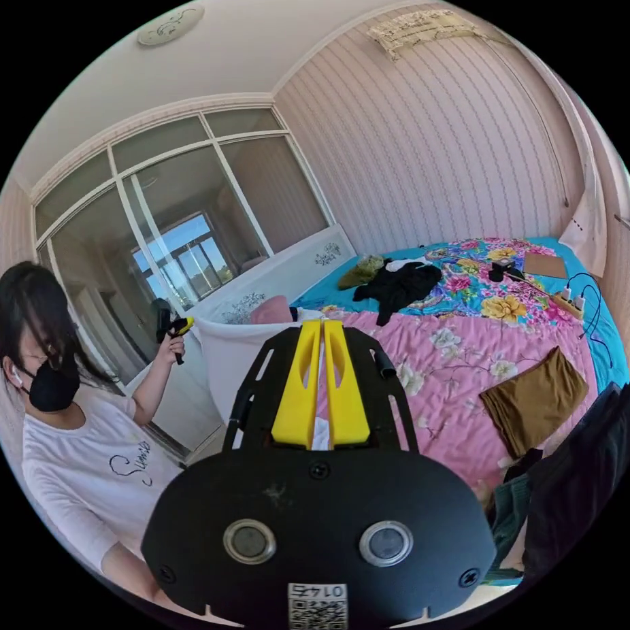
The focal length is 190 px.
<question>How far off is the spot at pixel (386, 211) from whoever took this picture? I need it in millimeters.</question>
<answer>1991</answer>
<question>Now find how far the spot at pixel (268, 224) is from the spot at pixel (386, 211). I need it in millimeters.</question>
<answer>1410</answer>
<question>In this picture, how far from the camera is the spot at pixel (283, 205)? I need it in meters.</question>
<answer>2.158</answer>
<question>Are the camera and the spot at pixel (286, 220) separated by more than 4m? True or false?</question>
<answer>False.</answer>
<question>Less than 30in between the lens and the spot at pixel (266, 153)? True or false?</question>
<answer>False.</answer>
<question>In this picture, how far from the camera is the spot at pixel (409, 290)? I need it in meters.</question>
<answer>1.258</answer>
